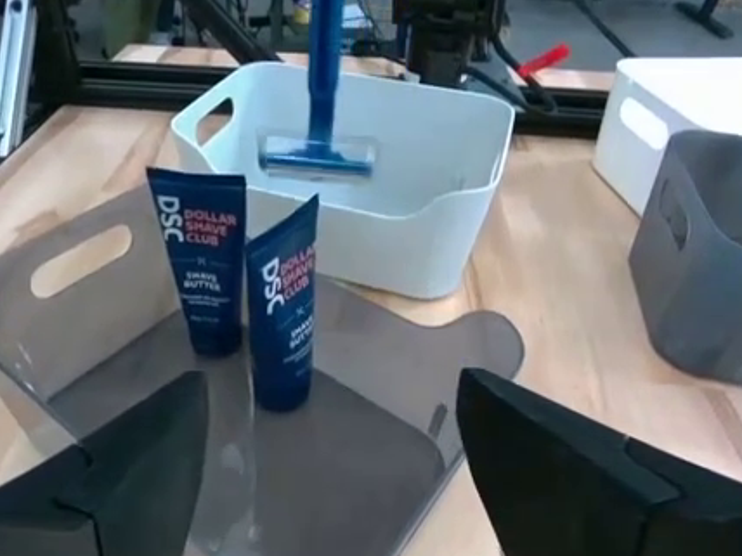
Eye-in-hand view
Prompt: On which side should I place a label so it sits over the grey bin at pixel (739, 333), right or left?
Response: right

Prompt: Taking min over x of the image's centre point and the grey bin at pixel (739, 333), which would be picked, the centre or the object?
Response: the centre

